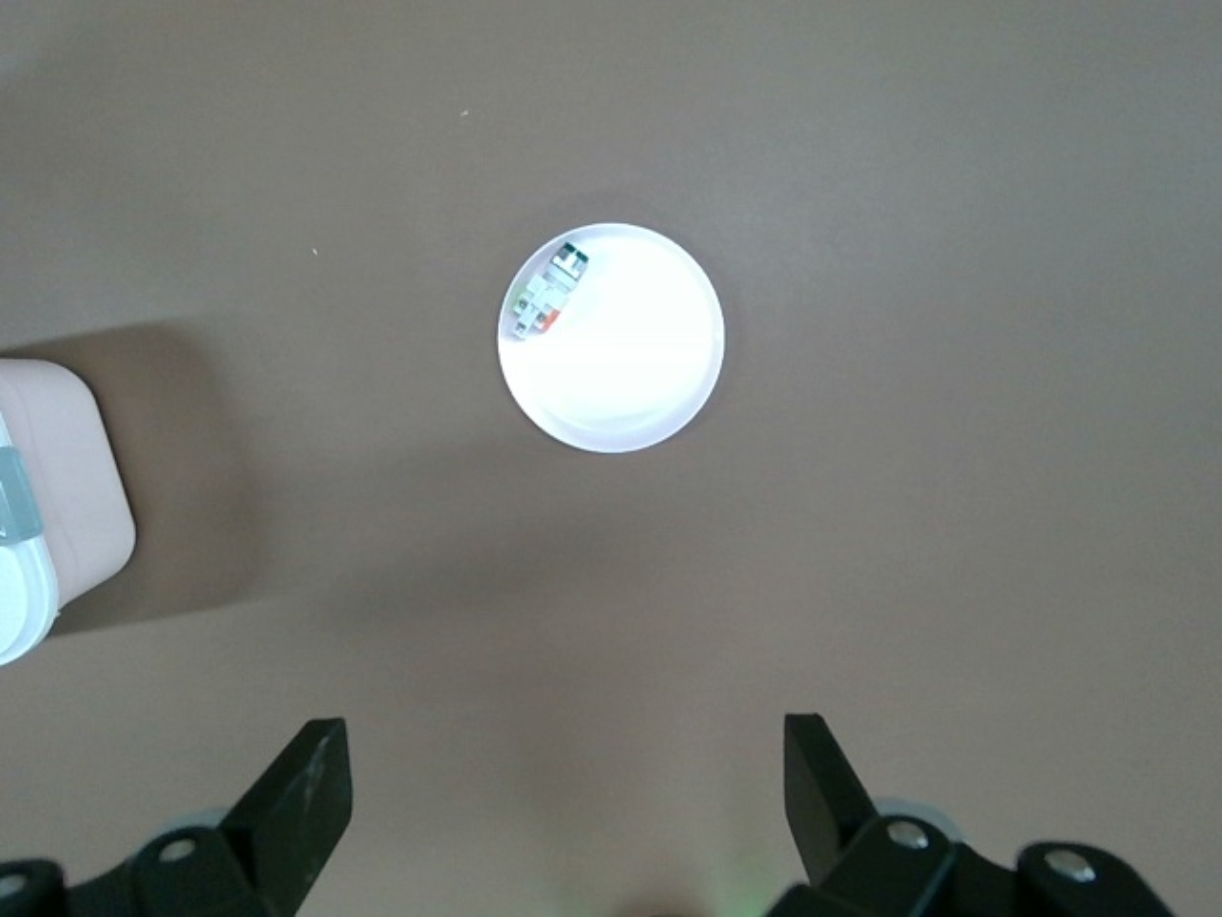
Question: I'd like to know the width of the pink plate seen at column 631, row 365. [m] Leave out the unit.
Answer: 0.187

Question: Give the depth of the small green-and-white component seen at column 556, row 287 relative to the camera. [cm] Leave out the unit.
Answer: 58.1

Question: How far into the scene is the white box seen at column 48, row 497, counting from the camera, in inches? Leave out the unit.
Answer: 21.2

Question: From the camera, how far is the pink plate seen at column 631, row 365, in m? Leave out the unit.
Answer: 0.620

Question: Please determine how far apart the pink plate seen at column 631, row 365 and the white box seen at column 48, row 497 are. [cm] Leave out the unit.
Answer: 45.1

